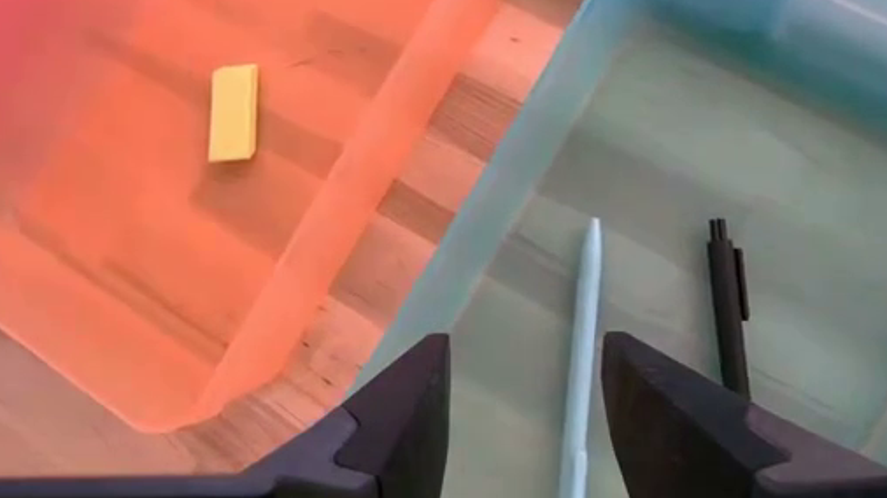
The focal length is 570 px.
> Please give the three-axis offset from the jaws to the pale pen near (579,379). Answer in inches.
The displacement from the fingertips to the pale pen near (579,379) in the end-effector frame is 1.2in to the right, 3.0in down and 4.4in forward.
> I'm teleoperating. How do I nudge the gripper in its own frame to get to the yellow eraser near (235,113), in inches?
The gripper-frame move from the fingertips to the yellow eraser near (235,113) is 5.0in to the left, 1.0in up and 7.1in forward.
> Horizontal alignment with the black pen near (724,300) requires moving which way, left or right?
Relative to my fingers, the black pen near (724,300) is on my right.
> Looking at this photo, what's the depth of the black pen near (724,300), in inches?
The distance from the camera to the black pen near (724,300) is 9.2in.
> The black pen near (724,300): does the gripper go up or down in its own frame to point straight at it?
In the gripper's own frame, the vertical direction toward the black pen near (724,300) is down.
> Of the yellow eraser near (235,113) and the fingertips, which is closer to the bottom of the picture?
The fingertips are closer to the bottom edge than the yellow eraser near (235,113).
